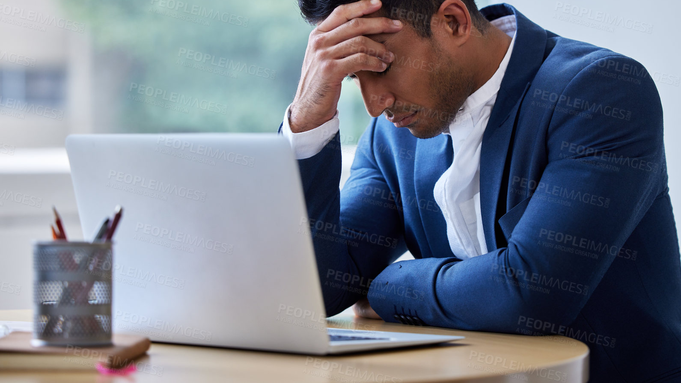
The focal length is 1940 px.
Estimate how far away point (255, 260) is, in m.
1.933
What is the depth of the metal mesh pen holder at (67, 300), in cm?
187.4
